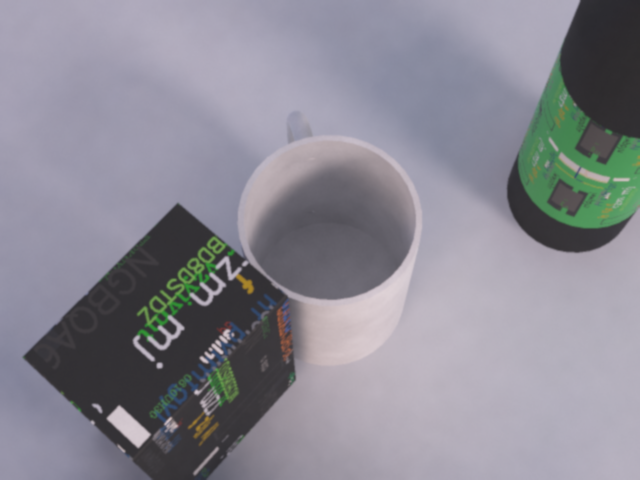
In the actual world, the spot at [15, 182] is how far from the box seen at [173, 350]? Answer in millimetres.

249 millimetres

Does the spot at [598, 161] sit beyond the 840 millimetres mark from the camera?

nope

What depth would a depth sensor at the camera report for the box seen at [173, 350]? Answer in millimetres.

431 millimetres

